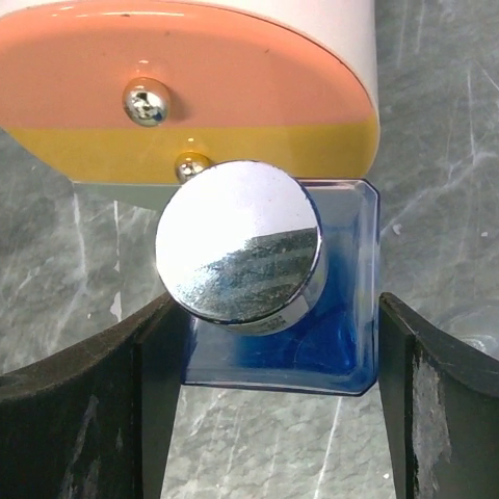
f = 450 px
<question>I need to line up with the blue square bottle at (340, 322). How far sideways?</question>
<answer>right by 1.7 cm</answer>
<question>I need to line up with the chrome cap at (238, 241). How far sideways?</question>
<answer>left by 0.8 cm</answer>
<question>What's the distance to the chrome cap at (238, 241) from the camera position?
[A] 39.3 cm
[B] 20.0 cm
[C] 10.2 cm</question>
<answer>C</answer>
